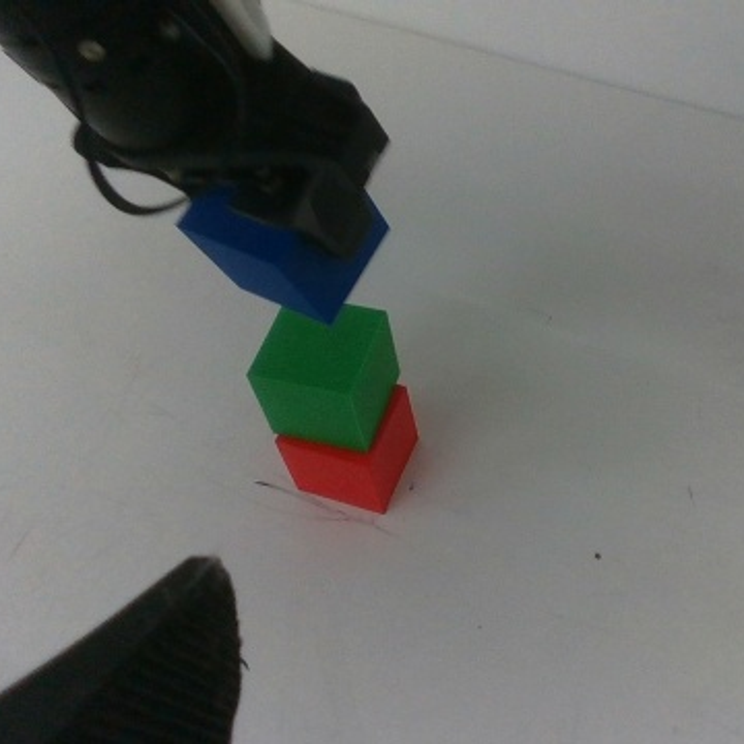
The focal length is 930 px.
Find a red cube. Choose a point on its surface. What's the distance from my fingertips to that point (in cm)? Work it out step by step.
Where the fingertips would meet: at (515, 628), depth ~ 11.9 cm
Red cube: at (350, 476), depth ~ 45.7 cm
Forward = object depth - fingertip depth = 45.7 - 11.9 = 33.8 cm
Right of the fingertips ~ -6.0 cm
Down from the fingertips ~ 1.7 cm
Straight-line distance = sqrt(forward**2 + right**2 + down**2) = sqrt(33.8**2 + (-6.0)**2 + 1.7**2) = 34.4 cm
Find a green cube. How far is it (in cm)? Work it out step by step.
Location: (321, 375)
Edges: (258, 357), (393, 386)
Span in the image = sqrt((393 - 258)**2 + (386 - 357)**2) = 138 px
Real span ~ 6.6 cm
Depth = focal length * real span / span in the image = 930 * 6.6 / 138 = 44.5 cm
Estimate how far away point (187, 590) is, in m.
0.103
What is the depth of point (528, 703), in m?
0.419
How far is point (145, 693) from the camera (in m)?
0.089
